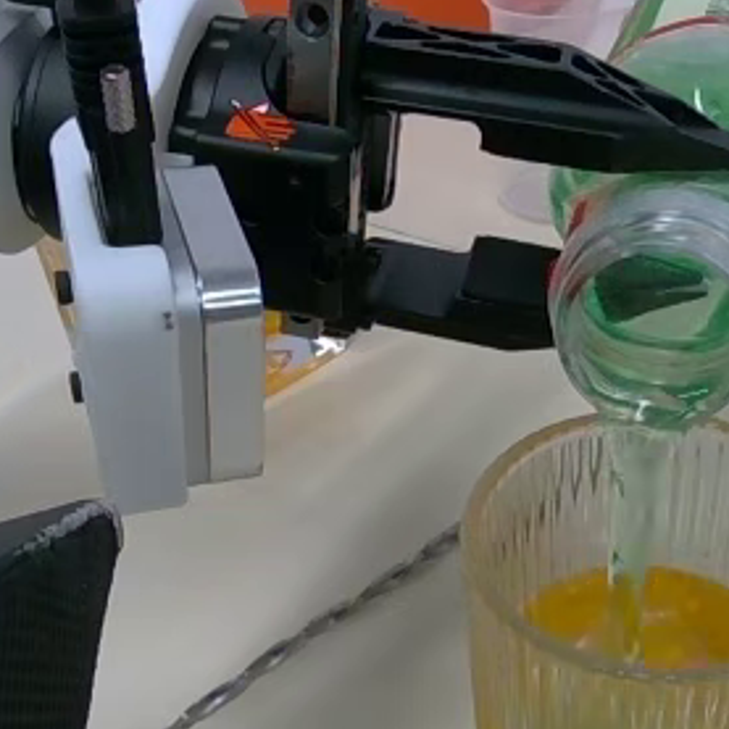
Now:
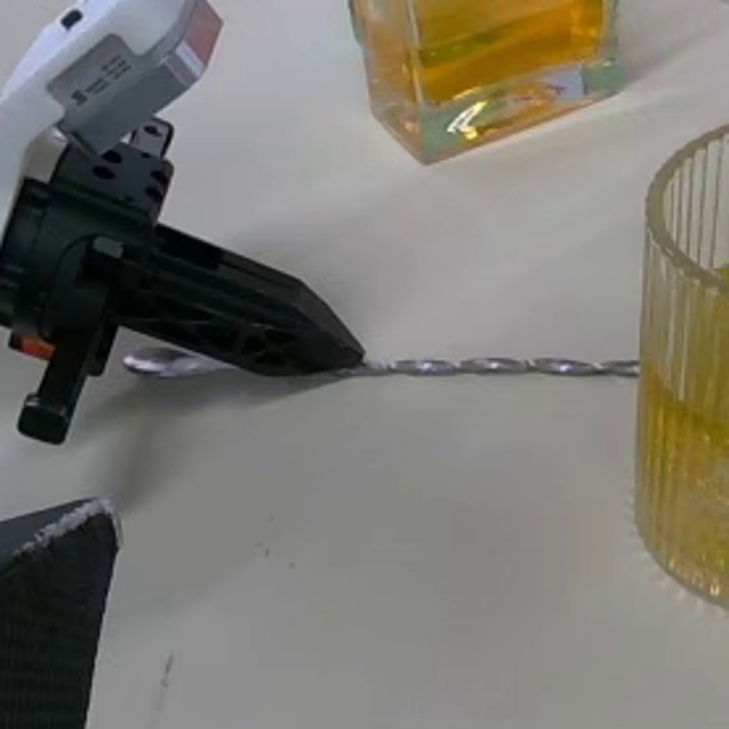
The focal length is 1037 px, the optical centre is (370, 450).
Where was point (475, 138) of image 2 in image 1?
hidden
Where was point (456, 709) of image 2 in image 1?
out of view
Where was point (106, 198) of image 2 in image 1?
moved
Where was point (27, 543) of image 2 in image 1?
on the gripper
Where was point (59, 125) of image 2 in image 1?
moved
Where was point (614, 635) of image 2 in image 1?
out of view
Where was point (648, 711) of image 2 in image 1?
out of view
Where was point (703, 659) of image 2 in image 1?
out of view
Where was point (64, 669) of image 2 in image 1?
on the gripper
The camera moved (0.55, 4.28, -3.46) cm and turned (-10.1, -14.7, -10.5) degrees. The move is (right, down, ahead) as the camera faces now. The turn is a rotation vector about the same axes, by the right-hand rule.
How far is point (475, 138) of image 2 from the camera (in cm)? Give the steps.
In image 1: hidden, so can't triangulate
Depth: about 40.4 cm
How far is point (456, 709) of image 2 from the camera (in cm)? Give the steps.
In image 1: out of view, so can't triangulate
Depth: about 24.3 cm
